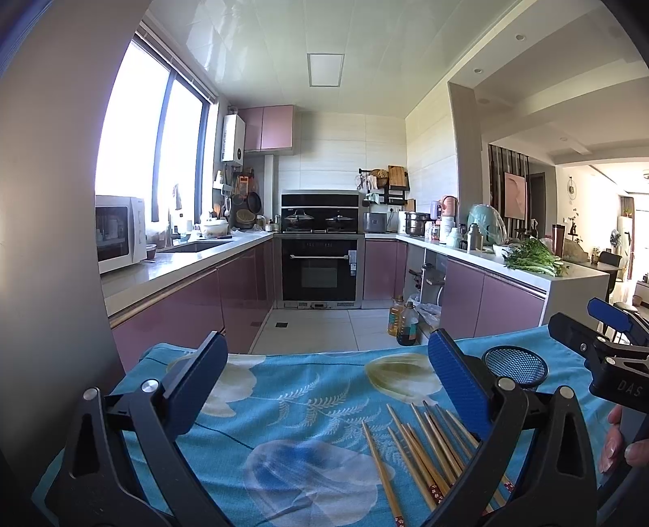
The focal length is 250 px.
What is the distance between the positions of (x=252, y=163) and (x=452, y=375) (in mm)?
3103

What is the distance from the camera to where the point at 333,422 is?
0.259 meters

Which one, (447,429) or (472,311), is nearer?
(447,429)

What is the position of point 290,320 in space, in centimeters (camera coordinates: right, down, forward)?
(-34.4, 54.5, 228.8)

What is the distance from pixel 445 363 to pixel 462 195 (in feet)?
6.614

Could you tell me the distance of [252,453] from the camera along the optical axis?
0.201 metres

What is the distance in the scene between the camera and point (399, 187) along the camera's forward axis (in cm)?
286.3

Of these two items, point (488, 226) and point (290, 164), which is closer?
point (488, 226)

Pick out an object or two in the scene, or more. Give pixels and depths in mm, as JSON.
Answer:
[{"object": "blue flowered tablecloth", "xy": [292, 397], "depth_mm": 299}]

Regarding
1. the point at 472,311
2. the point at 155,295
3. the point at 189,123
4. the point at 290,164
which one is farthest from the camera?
the point at 290,164

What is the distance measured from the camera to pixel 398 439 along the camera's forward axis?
0.227m

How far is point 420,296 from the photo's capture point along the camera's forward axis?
6.229 feet

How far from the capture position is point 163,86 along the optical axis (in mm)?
1193

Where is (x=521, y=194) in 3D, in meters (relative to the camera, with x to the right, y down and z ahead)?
(2.997, -1.035, 2.881)

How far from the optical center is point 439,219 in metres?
1.928

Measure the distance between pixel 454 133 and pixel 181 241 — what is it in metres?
2.225

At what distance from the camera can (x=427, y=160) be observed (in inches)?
89.57

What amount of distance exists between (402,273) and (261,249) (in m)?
1.359
